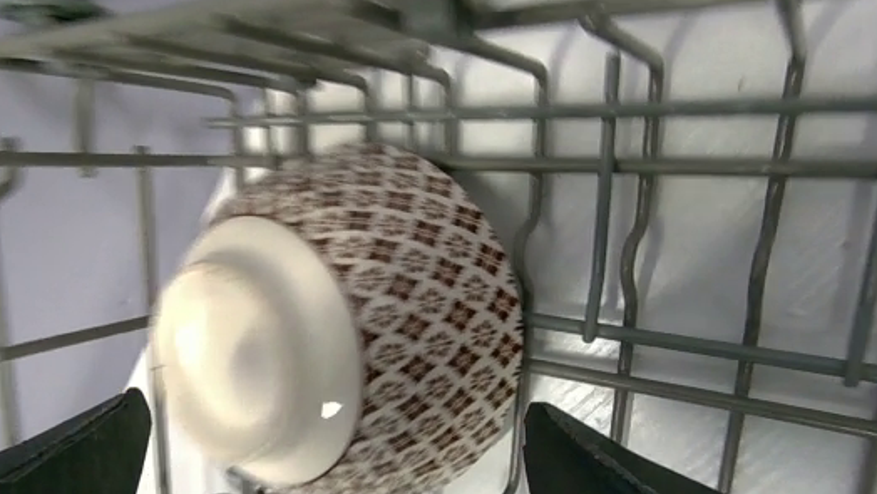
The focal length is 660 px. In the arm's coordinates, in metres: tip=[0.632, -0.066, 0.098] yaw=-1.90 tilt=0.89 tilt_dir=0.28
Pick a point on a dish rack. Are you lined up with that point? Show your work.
Dish rack: pixel (280, 41)
Spot straight below the gripper: (376, 398)
Error right in the picture ≈ -0.009 m
Error up in the picture ≈ 0.081 m
Picture right, in the arm's axes = (cos(yaw), sin(yaw)) = (cos(-1.90), sin(-1.90)) = (-0.323, -0.946)
Picture up, in the arm's axes = (-sin(yaw), cos(yaw)) = (0.946, -0.323)
Move = error right · picture right + error up · picture up = -0.009 · (-0.323, -0.946) + 0.081 · (0.946, -0.323) = (0.080, -0.018) m
New position = tip + move = (0.632, -0.066) + (0.080, -0.018) = (0.712, -0.084) m
Length of the move = √(0.080² + (-0.018)²) = 0.082 m
Lined up (within 0.02 m)? 0.082 ≥ 0.02, so no
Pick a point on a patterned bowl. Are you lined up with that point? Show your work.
Patterned bowl: pixel (417, 265)
Spot straight below the gripper: (376, 398)
Error right in the picture ≈ 0.002 m
Error up in the picture ≈ 0.032 m
Picture right, in the arm's axes = (cos(yaw), sin(yaw)) = (cos(-1.90), sin(-1.90)) = (-0.323, -0.946)
Picture up, in the arm's axes = (-sin(yaw), cos(yaw)) = (0.946, -0.323)
Move = error right · picture right + error up · picture up = 0.002 · (-0.323, -0.946) + 0.032 · (0.946, -0.323) = (0.030, -0.012) m
New position = tip + move = (0.632, -0.066) + (0.030, -0.012) = (0.662, -0.078) m
Length of the move = √(0.030² + (-0.012)²) = 0.032 m
Lined up (within 0.02 m)? 0.032 ≥ 0.02, so no
